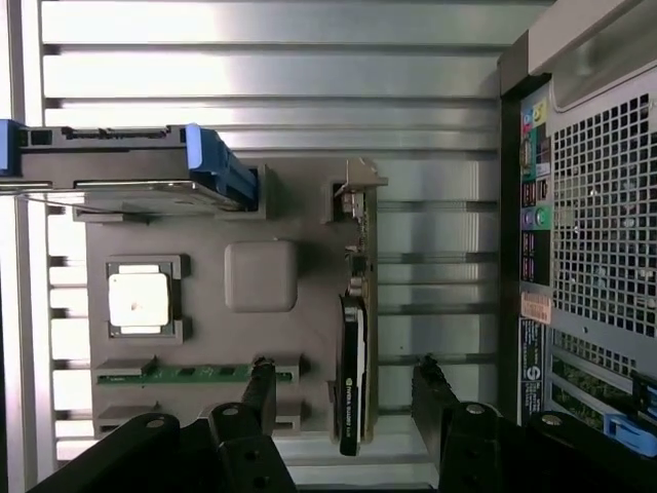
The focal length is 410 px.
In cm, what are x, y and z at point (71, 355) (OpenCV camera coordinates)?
(-19.8, 8.1, 31.0)

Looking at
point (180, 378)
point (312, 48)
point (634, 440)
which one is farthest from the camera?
point (312, 48)

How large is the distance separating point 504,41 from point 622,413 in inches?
10.37

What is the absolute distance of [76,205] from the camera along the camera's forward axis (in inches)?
9.01

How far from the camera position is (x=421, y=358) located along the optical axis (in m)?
0.314

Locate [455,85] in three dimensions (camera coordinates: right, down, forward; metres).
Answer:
(0.097, -0.126, 0.307)

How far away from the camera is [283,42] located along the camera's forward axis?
30.4 centimetres

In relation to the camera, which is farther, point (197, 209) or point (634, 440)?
point (197, 209)

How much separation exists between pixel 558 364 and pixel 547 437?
8.57 inches

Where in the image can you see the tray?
[263,221]

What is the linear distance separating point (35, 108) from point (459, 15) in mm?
331

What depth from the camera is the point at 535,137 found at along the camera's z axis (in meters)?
0.273

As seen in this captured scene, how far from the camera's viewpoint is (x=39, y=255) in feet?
1.005

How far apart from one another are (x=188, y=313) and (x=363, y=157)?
0.177m

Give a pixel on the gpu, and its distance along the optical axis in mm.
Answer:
[354,308], 234 mm

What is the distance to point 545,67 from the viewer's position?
0.242 meters

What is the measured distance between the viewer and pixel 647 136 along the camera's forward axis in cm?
18.4

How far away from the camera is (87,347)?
30.9cm

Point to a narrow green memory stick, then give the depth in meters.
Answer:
(186, 373), 0.290 meters

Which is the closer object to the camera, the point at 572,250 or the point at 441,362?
the point at 572,250
